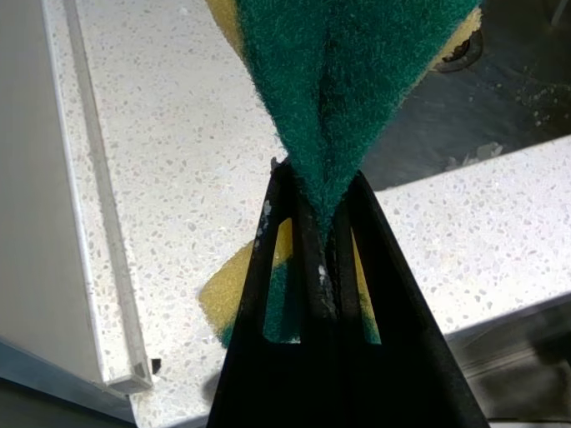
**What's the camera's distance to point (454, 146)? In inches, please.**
Approximately 25.6 in.

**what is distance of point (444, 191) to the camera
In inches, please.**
It's 14.1 in away.

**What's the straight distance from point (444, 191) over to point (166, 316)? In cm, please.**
Somewhere around 19.6 cm.

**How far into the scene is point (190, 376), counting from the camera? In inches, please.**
That's 12.3 in.

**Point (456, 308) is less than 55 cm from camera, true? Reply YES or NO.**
YES

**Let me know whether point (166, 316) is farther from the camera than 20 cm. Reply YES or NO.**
YES

